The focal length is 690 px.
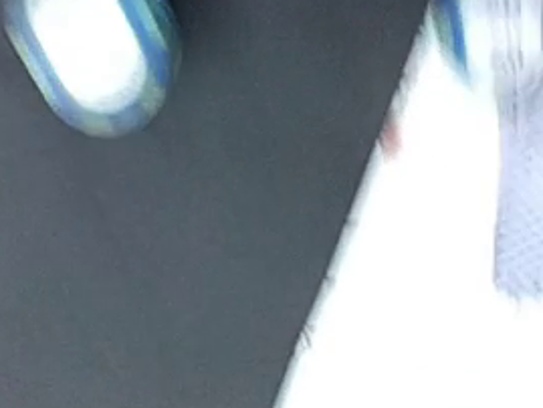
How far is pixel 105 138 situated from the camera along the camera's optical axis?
0.206m

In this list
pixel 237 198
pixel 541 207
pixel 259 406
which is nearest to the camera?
pixel 541 207

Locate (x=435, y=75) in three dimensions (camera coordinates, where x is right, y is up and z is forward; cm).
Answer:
(4.8, 3.7, 19.6)

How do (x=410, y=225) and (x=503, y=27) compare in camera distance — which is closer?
(x=503, y=27)

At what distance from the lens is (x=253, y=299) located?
0.736ft

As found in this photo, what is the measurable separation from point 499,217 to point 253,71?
0.269 feet

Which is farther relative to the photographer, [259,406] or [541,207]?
[259,406]

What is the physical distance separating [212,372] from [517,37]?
0.149m

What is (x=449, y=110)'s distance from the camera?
0.656 feet

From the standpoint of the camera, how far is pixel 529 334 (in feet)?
0.751

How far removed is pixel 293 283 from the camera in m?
0.222

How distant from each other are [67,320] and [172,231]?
0.173ft

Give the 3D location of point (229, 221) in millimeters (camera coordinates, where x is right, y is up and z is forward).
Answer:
(-13, -5, 215)

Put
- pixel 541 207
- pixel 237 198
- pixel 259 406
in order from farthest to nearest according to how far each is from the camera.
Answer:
pixel 259 406 > pixel 237 198 > pixel 541 207

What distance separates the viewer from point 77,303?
8.97 inches

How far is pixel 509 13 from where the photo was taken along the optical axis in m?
0.187

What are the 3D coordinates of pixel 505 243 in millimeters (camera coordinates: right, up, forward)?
(65, -12, 186)

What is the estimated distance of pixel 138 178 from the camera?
0.210 metres

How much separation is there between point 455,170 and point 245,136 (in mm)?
65

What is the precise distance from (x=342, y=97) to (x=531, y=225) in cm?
6.6

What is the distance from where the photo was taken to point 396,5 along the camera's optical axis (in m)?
0.188

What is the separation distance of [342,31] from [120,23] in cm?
6.4
